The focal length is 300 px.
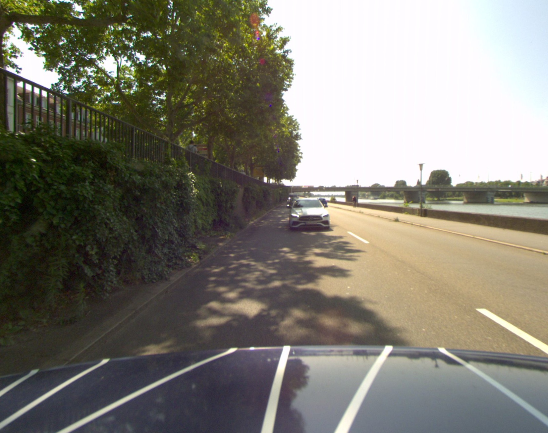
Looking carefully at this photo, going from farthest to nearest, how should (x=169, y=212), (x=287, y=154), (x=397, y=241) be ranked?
(x=287, y=154) > (x=397, y=241) > (x=169, y=212)

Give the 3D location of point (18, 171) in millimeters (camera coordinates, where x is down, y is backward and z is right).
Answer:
(-474, -3193, -2604)

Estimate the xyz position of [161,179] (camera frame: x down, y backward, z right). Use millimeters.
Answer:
(-859, -7048, -2562)

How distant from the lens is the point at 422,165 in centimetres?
2148

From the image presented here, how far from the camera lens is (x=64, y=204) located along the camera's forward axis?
390 centimetres

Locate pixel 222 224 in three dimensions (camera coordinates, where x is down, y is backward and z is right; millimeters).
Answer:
(320, -13757, -2273)

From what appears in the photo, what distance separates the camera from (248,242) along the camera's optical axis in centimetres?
1128

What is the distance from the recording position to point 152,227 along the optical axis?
232 inches

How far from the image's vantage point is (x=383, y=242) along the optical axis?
10579mm

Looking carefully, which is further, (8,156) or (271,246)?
(271,246)

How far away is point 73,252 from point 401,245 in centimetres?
896

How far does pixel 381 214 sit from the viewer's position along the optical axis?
26.1 metres

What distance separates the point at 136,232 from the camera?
576 cm

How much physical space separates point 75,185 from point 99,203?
0.38 meters

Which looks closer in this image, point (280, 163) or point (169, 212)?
point (169, 212)

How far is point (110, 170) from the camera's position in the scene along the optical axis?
185 inches

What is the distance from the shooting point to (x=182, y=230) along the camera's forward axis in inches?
311

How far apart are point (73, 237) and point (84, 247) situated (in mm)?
195

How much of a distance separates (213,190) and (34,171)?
8.71m

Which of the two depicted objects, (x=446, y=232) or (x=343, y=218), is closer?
(x=446, y=232)

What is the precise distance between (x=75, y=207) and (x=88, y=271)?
86cm

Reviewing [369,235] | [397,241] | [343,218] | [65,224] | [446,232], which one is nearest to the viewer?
[65,224]

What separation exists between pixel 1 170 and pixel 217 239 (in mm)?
8273
